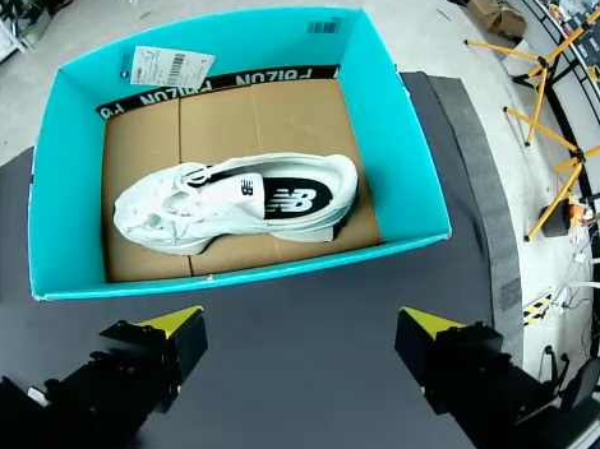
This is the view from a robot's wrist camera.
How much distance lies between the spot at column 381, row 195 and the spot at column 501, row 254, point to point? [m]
Approximately 0.273 m.

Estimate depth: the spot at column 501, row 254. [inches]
14.8 in from the camera.

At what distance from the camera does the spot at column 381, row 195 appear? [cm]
32.5 cm from the camera.

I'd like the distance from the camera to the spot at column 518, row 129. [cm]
The depth is 137.7 cm.

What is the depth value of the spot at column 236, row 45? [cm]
The depth is 27.6 cm.

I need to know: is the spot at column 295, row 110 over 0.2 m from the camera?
Yes

